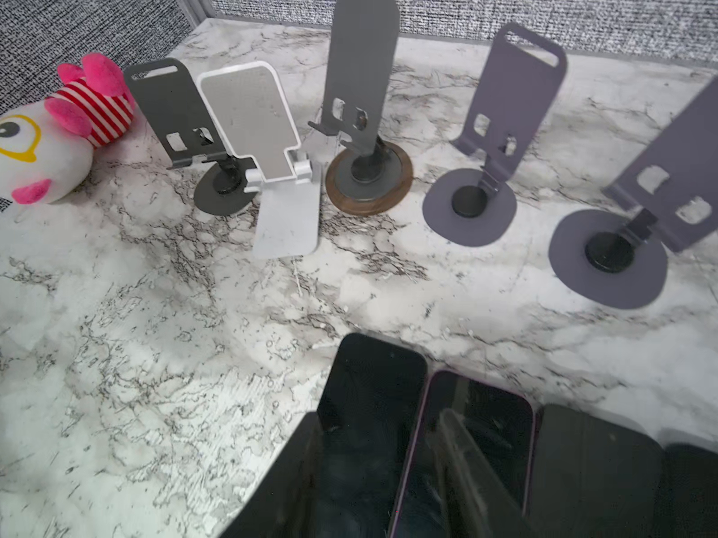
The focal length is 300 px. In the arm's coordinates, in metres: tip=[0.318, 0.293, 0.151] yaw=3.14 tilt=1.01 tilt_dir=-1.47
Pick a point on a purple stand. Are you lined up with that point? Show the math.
Purple stand: pixel (507, 93)
Going straight down, the gripper lands at: (403, 440)
Gap right in the picture ≈ 0.090 m
Gap up in the picture ≈ 0.191 m
Picture right, in the arm's axes = (cos(yaw), sin(yaw)) = (cos(3.14), sin(3.14)) = (-1.000, 0.002)
Picture up, in the arm's axes = (-sin(yaw), cos(yaw)) = (-0.002, -1.000)
Move = gap right · picture right + gap up · picture up = 0.090 · (-1.000, 0.002) + 0.191 · (-0.002, -1.000) = (-0.090, -0.191) m
Target = tip + move = (0.318, 0.293) + (-0.090, -0.191) = (0.228, 0.102) m
Distance to move = √((-0.090)² + (-0.191)²) = 0.211 m
Lined up (within 0.02 m)? 0.211 ≥ 0.02, so no
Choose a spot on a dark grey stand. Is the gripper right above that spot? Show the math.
Dark grey stand: pixel (166, 112)
Going straight down, the gripper lands at: (403, 440)
Gap right in the picture ≈ -0.195 m
Gap up in the picture ≈ 0.245 m
Picture right, in the arm's axes = (cos(yaw), sin(yaw)) = (cos(3.14), sin(3.14)) = (-1.000, 0.002)
Picture up, in the arm's axes = (-sin(yaw), cos(yaw)) = (-0.002, -1.000)
Move = gap right · picture right + gap up · picture up = -0.195 · (-1.000, 0.002) + 0.245 · (-0.002, -1.000) = (0.195, -0.245) m
Target = tip + move = (0.318, 0.293) + (0.195, -0.245) = (0.513, 0.048) m
Distance to move = √(0.195² + (-0.245)²) = 0.313 m
Lined up (within 0.02 m)? 0.313 ≥ 0.02, so no
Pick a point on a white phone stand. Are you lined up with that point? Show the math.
White phone stand: pixel (255, 126)
Going straight down, the gripper lands at: (403, 440)
Gap right in the picture ≈ -0.108 m
Gap up in the picture ≈ 0.220 m
Picture right, in the arm's axes = (cos(yaw), sin(yaw)) = (cos(3.14), sin(3.14)) = (-1.000, 0.002)
Picture up, in the arm's axes = (-sin(yaw), cos(yaw)) = (-0.002, -1.000)
Move = gap right · picture right + gap up · picture up = -0.108 · (-1.000, 0.002) + 0.220 · (-0.002, -1.000) = (0.108, -0.220) m
Target = tip + move = (0.318, 0.293) + (0.108, -0.220) = (0.426, 0.073) m
Distance to move = √(0.108² + (-0.220)²) = 0.245 m
Lined up (within 0.02 m)? 0.245 ≥ 0.02, so no
